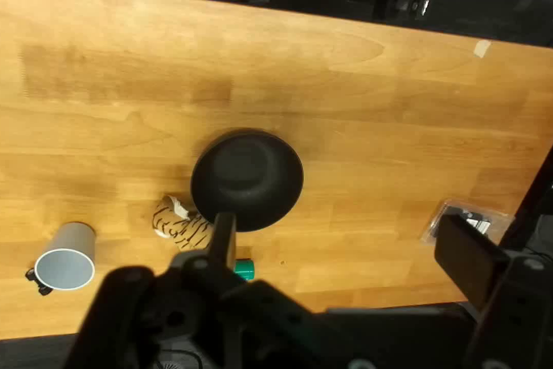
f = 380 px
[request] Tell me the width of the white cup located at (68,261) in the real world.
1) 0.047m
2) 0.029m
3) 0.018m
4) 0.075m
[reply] 4) 0.075m
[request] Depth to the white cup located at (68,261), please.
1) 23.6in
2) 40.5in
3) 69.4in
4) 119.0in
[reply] 1) 23.6in
